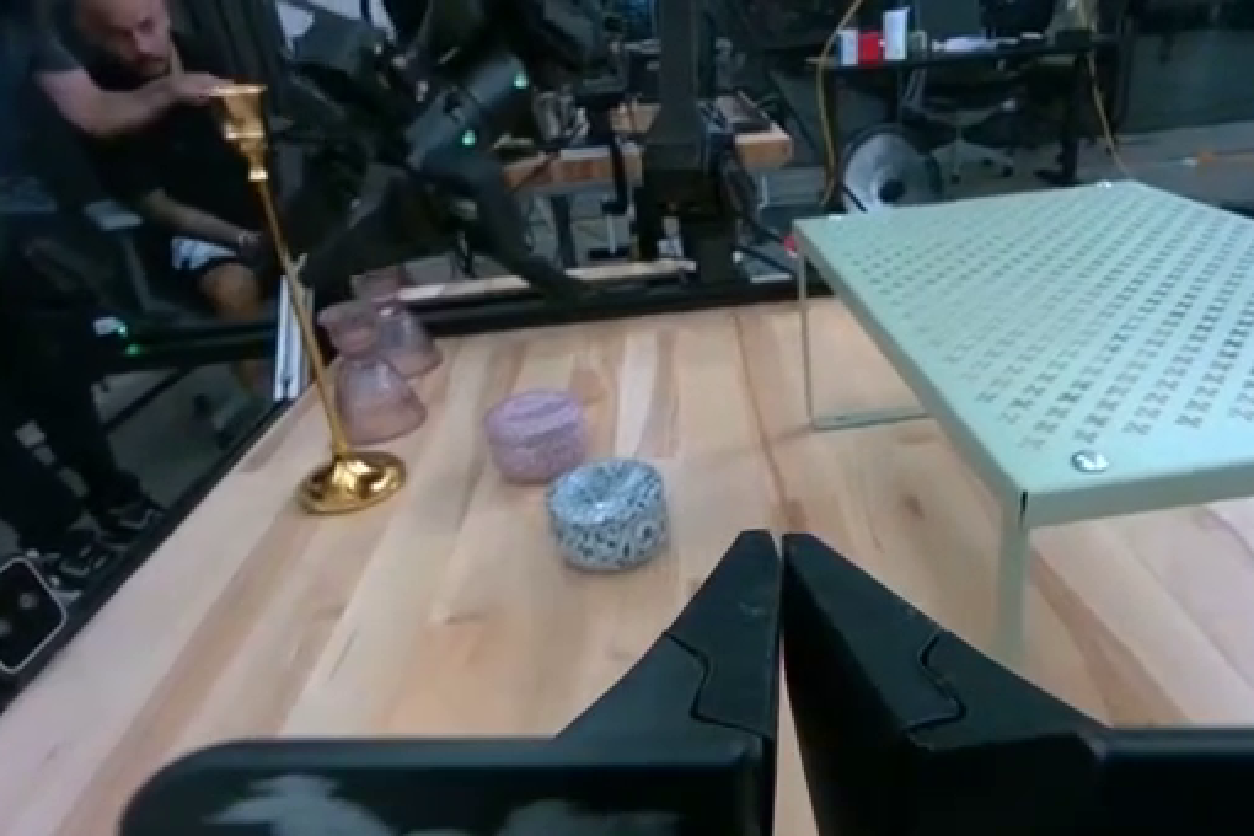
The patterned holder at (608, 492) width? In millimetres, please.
56 mm
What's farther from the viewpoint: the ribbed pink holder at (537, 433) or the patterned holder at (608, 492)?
the ribbed pink holder
